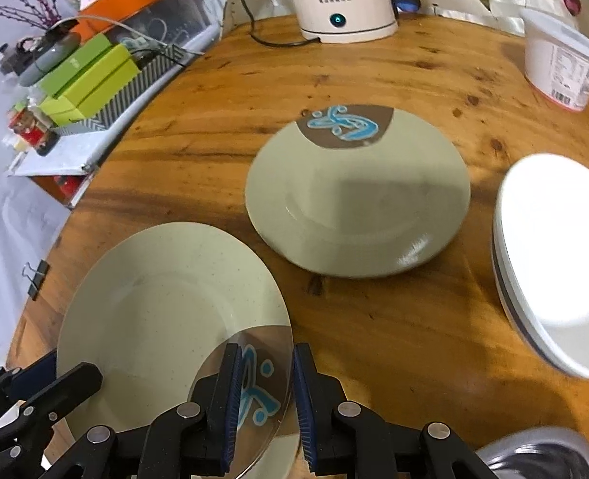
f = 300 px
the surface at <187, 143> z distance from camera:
11.6 inches
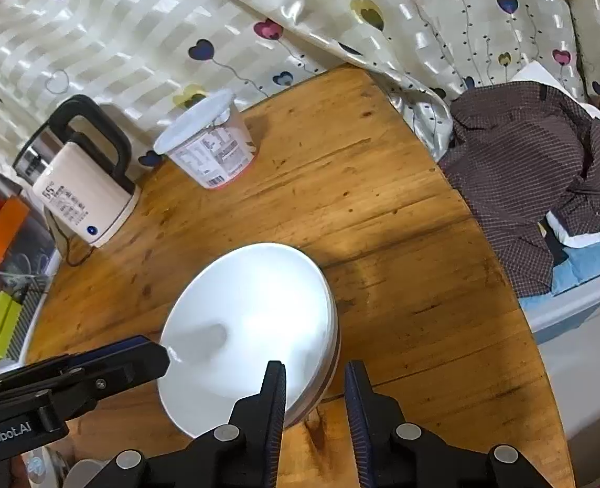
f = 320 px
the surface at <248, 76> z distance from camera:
21.8 inches
